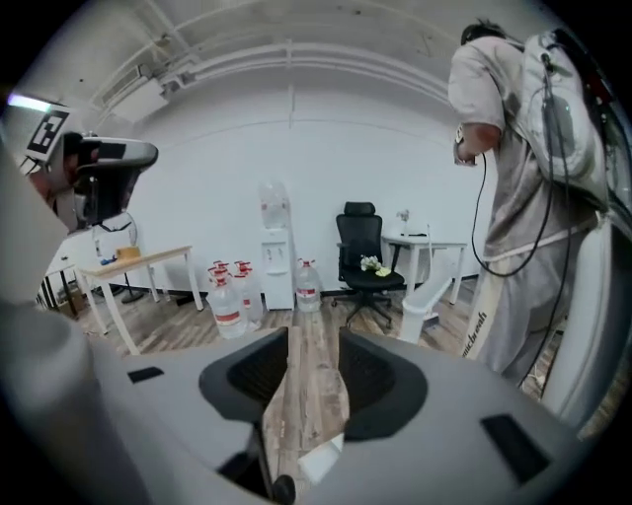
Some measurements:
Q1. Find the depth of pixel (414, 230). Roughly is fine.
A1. approximately 1.8 m

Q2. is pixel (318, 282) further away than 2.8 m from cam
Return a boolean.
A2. false

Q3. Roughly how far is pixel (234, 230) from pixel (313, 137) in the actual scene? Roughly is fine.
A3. approximately 1.4 m

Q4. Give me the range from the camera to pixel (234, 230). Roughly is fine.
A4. approximately 1.6 m

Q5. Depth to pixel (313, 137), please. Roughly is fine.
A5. approximately 1.5 m

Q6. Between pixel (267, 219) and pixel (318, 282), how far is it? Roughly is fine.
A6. approximately 0.8 m

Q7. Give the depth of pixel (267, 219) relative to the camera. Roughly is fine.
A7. approximately 1.4 m

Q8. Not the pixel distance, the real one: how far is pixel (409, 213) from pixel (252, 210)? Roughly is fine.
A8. approximately 1.8 m

